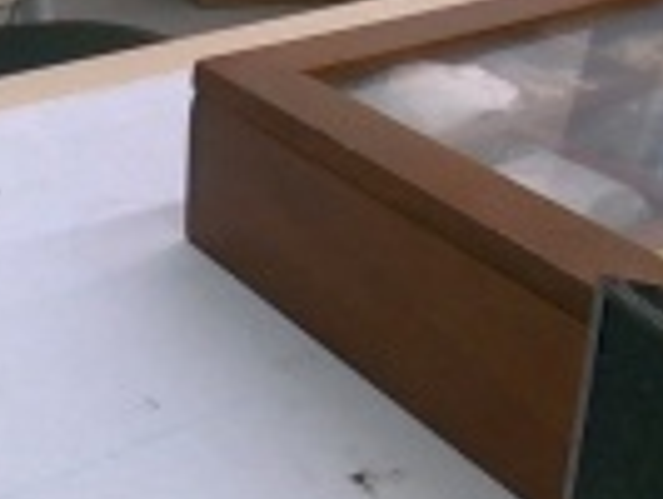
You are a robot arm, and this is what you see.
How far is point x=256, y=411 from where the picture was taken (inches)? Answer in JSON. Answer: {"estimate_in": 10.9}
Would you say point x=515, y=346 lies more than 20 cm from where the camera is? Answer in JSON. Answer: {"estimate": true}
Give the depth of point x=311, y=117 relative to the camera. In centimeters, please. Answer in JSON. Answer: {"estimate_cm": 29.4}
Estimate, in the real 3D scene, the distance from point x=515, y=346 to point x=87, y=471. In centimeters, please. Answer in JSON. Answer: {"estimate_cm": 10.3}
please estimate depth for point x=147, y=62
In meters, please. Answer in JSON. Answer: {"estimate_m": 0.520}
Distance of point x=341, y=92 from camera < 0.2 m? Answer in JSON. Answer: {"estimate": false}
